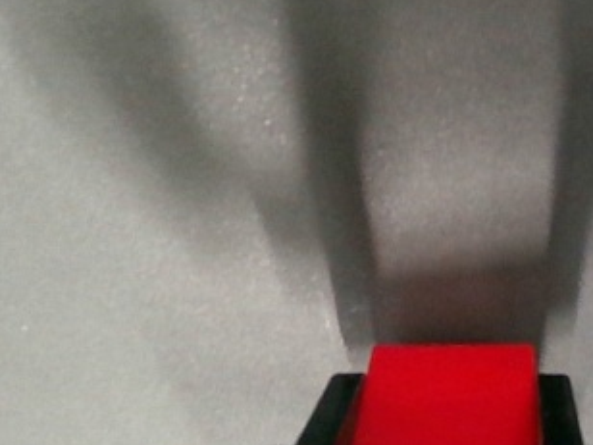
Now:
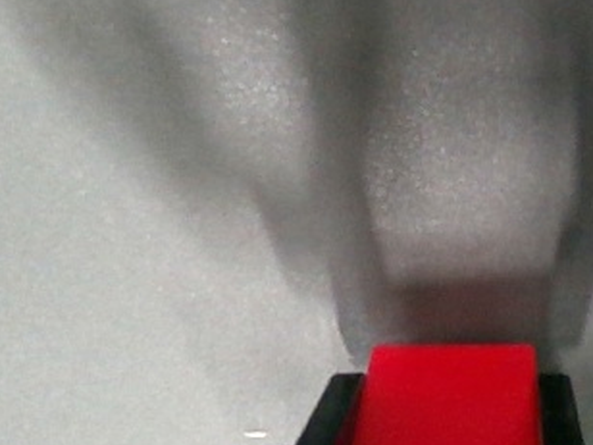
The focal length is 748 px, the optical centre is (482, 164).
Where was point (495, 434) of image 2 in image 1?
moved
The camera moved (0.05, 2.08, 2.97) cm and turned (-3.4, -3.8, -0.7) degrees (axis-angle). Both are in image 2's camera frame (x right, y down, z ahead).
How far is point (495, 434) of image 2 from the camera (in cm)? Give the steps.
Same point in image 1: it moved, so can't triangulate
Estimated depth ≈ 13.6 cm
